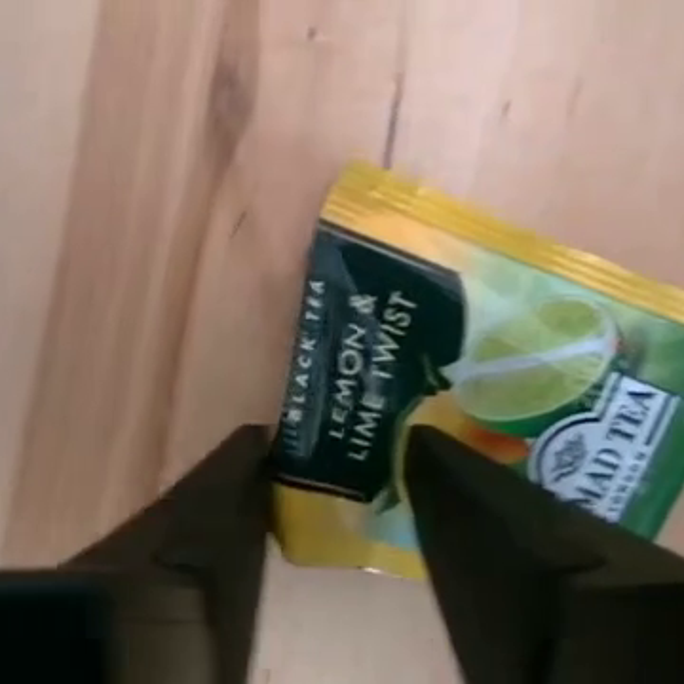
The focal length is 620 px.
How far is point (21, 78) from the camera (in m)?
0.081
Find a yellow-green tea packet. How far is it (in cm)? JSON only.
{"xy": [510, 418], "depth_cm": 8.7}
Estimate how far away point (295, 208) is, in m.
0.085
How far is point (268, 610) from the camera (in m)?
0.093
